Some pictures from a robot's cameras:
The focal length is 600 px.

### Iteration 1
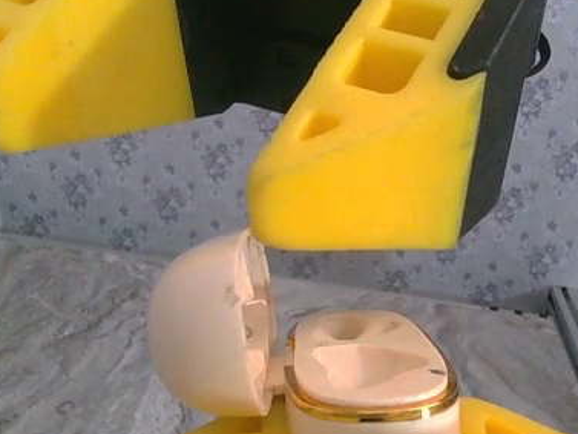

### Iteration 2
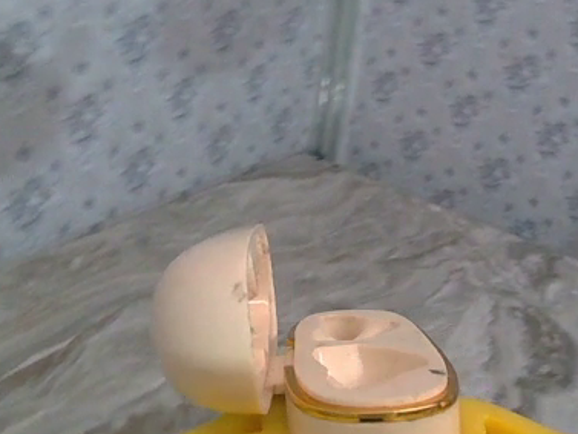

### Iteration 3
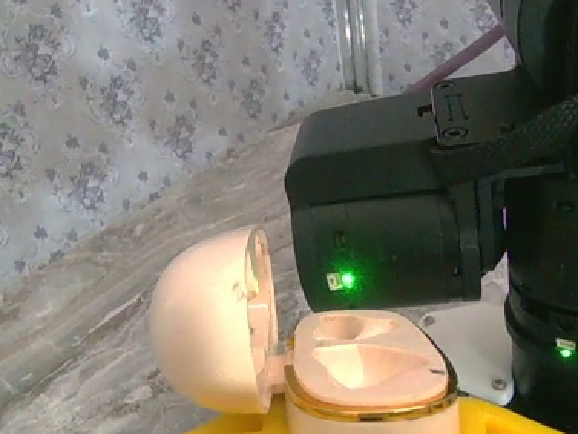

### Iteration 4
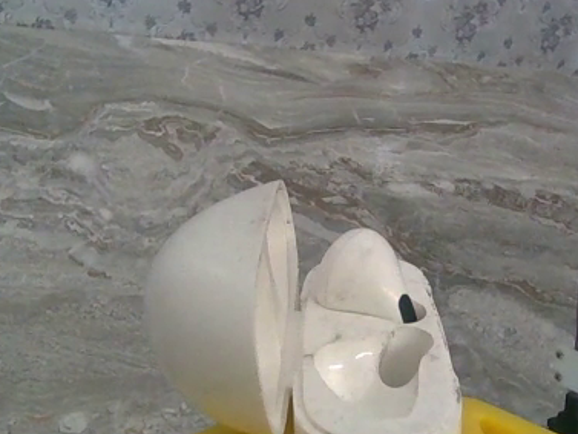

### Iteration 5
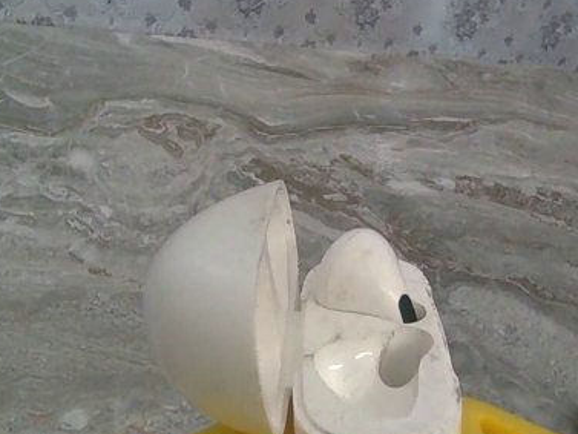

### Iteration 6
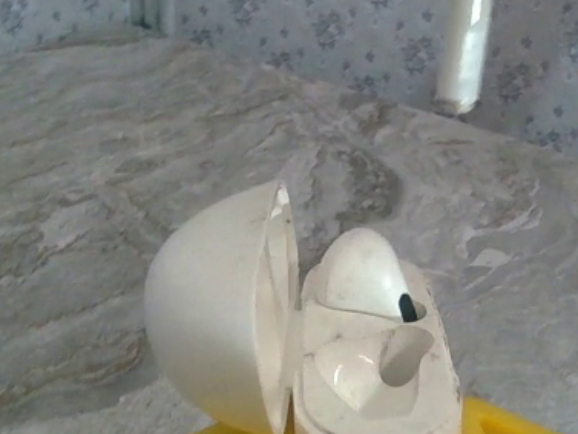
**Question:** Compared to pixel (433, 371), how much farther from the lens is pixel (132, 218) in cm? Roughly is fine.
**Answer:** 36

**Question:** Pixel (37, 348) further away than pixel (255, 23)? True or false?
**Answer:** False.

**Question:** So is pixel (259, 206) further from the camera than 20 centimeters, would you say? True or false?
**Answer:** False.

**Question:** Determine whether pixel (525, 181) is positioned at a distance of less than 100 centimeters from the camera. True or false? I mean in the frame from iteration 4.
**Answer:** True.

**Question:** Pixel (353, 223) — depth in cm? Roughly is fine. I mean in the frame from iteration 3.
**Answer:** 18

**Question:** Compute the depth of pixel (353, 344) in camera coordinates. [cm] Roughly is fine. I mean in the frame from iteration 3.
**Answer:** 7

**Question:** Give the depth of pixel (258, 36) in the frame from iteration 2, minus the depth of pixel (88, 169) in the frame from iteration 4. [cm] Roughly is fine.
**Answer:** 32

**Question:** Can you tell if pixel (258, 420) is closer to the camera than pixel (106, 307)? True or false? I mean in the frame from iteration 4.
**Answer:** True.

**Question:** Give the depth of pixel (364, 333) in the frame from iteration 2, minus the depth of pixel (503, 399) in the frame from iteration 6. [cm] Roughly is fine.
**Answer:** -24

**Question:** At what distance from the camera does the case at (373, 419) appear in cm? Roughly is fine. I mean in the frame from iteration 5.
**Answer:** 7

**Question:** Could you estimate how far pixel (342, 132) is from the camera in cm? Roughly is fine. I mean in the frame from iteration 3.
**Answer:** 18

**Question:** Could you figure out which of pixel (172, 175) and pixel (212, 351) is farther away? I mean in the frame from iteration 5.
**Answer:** pixel (172, 175)

